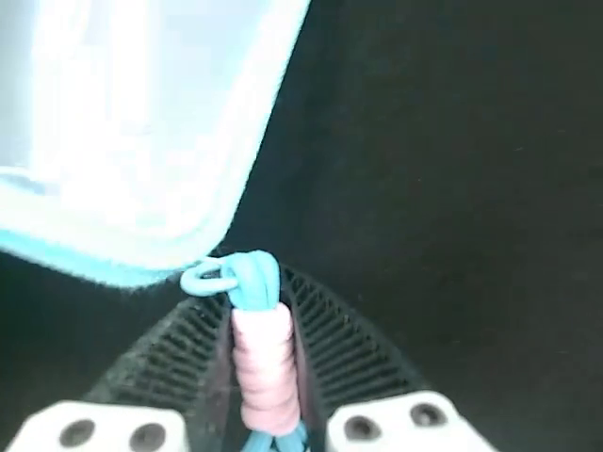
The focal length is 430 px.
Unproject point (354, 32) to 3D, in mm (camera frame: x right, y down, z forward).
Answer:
(29, -93, 211)

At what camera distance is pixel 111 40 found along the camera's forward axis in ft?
0.601

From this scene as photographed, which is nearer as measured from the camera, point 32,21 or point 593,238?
point 32,21

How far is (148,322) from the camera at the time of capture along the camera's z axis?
0.614 feet

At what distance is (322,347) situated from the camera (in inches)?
3.91

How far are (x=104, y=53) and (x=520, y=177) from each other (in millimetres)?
215

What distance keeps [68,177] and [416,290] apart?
0.171 m

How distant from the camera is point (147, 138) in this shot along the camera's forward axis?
187mm

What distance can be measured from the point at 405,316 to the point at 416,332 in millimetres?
11

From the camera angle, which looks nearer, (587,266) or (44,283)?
(44,283)

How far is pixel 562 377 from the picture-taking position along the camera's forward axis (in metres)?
0.240

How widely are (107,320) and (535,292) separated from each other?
0.719 ft

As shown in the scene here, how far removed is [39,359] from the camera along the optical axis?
0.180 meters

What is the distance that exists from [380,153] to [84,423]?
0.575 ft

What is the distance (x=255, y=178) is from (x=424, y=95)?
98 mm

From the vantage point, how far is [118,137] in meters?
0.184

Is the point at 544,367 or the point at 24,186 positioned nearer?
the point at 24,186

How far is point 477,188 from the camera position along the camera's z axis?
227 millimetres

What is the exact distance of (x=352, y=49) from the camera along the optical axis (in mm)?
211

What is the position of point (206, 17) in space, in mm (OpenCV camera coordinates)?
(-40, -91, 192)

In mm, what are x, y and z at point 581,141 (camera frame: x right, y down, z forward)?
(161, -45, 242)
